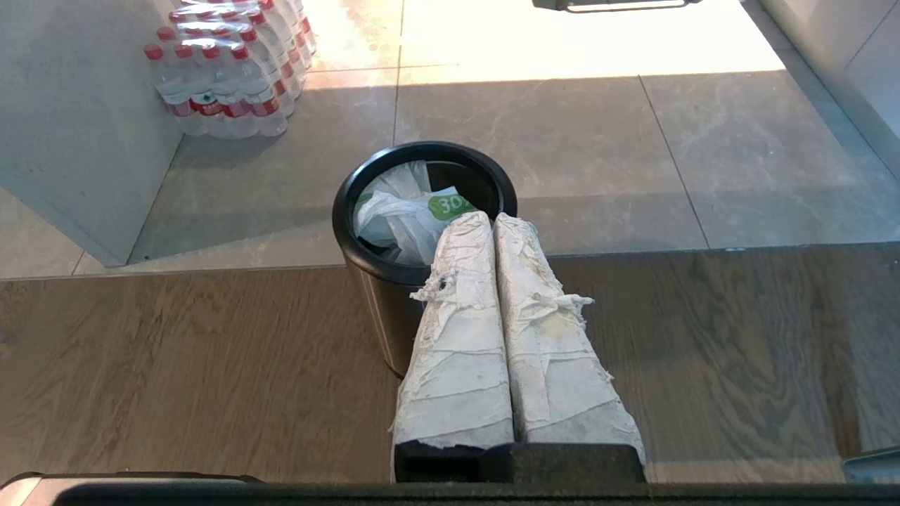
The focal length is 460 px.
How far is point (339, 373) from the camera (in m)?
0.764
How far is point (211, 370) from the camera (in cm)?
77.6
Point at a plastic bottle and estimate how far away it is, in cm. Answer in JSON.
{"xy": [170, 83], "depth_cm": 97.9}
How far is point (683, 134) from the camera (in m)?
1.042
